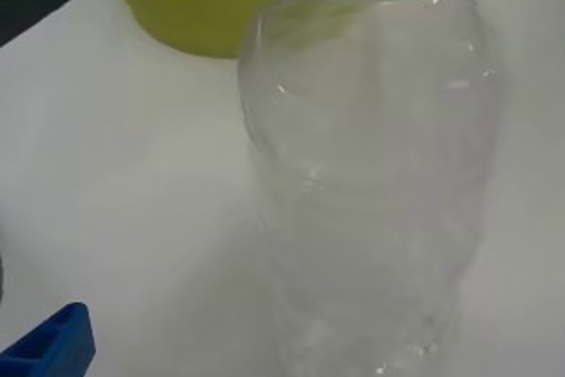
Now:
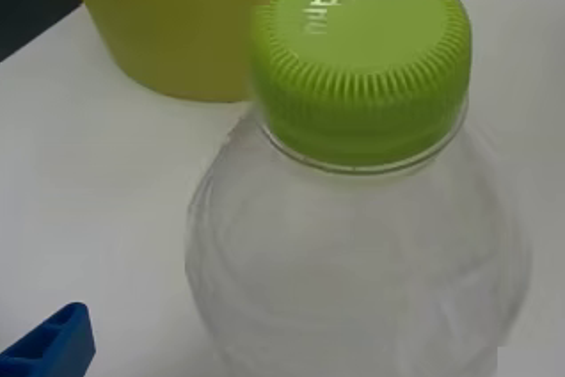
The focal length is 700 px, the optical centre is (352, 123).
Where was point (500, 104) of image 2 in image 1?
[493, 58]
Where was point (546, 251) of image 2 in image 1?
[535, 180]
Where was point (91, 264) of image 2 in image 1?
[123, 193]
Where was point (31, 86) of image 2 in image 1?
[61, 45]
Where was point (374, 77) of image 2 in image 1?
out of view
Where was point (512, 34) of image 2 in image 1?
out of view
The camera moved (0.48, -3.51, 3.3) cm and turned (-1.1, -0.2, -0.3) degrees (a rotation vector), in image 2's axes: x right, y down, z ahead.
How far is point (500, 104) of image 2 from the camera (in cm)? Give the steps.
Match in image 1: (493, 58)
Lens distortion: small
Without the rotation = (493, 58) rotated by (1.1, 0.2, 0.3) degrees = (496, 45)
Parallax in y = 45 - 104 = -59 px
Pixels from centre = 45 - 123 = -78 px
Depth = (focal length * move down - pixels from centre * move ahead) / parallax = (700 * (-3.51) - (-78) * 3.3) / (-59) = (-2457 - (-257.4)) / (-59) = -2199.6 / (-59) = 37.3 cm
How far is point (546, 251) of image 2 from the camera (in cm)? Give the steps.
Match in image 1: (535, 180)
Lens distortion: small
Without the rotation = (535, 180) rotated by (1.1, 0.2, 0.3) degrees = (537, 168)
Parallax in y = 168 - 251 = -83 px
Pixels from centre = 168 - 123 = 45 px
Depth = (focal length * move down - pixels from centre * move ahead) / parallax = (700 * (-3.51) - 45 * 3.3) / (-83) = (-2457 - 148.5) / (-83) = -2605.5 / (-83) = 31.4 cm
